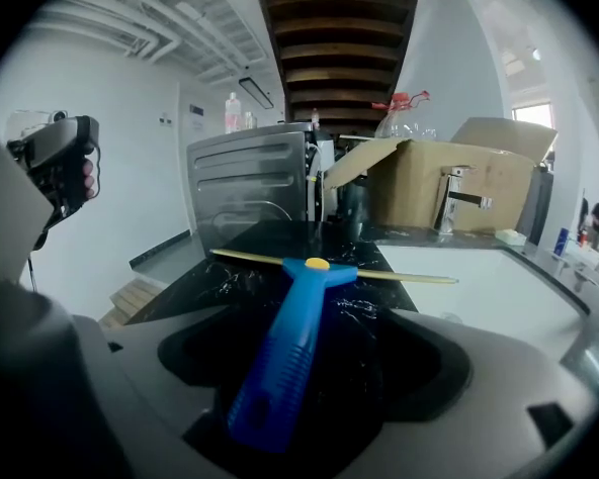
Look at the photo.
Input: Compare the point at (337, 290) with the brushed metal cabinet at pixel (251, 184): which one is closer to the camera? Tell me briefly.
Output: That's the point at (337, 290).
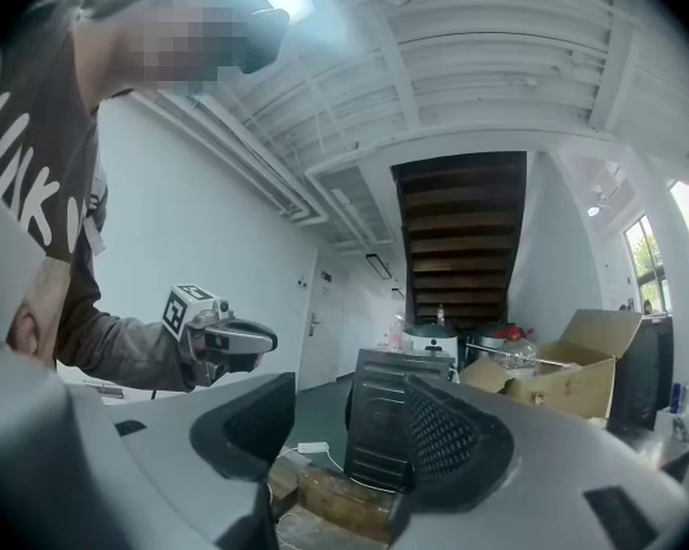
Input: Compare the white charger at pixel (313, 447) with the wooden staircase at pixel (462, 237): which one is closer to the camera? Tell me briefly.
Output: That's the white charger.
